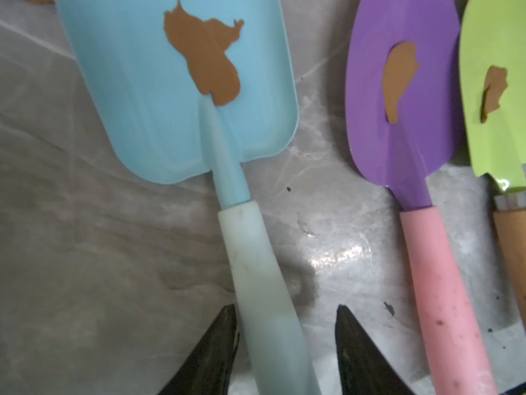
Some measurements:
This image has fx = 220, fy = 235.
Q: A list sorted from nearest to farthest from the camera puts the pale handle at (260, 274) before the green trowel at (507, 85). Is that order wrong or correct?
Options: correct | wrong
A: correct
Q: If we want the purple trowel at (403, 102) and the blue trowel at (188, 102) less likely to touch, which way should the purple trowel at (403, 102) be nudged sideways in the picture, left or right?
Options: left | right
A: right
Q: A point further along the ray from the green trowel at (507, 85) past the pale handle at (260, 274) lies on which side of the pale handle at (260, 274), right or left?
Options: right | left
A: left
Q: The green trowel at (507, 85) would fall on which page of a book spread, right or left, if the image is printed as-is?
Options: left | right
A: right
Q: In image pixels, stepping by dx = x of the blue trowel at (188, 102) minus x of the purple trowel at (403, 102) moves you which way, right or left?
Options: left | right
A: left
